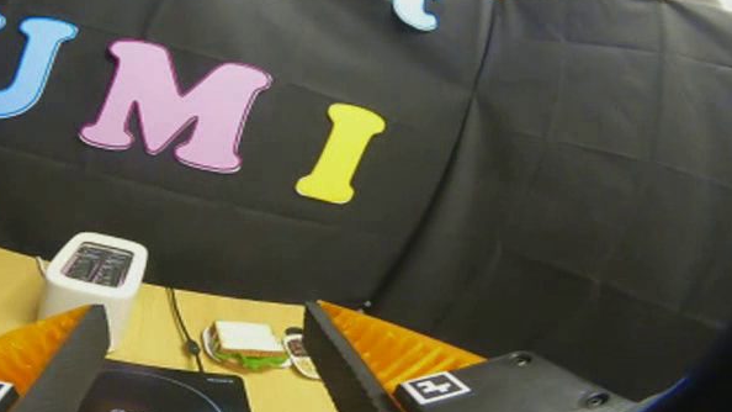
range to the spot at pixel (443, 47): 99.2 centimeters
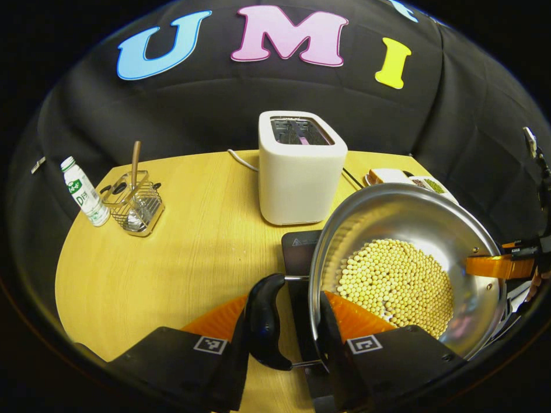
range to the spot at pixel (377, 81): 46.6 centimeters
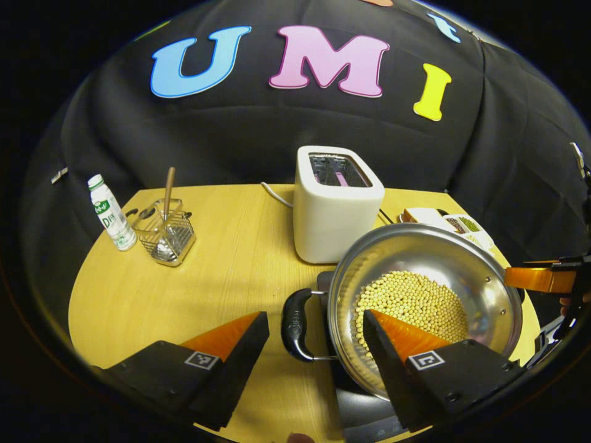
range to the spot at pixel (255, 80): 43.1 centimeters
